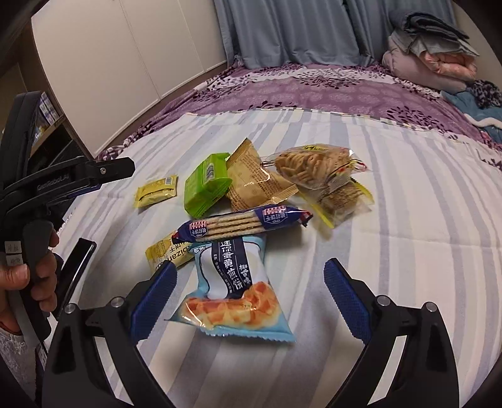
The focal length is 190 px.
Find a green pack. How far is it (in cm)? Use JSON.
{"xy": [207, 185], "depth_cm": 20.3}
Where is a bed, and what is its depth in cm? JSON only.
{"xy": [408, 220], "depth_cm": 15.8}
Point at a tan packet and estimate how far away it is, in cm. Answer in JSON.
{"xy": [257, 185], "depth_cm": 19.8}
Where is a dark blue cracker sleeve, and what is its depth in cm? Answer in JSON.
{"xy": [243, 223], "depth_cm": 16.3}
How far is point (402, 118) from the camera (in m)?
0.439
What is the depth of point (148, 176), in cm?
34.3
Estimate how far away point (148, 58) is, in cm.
61.2
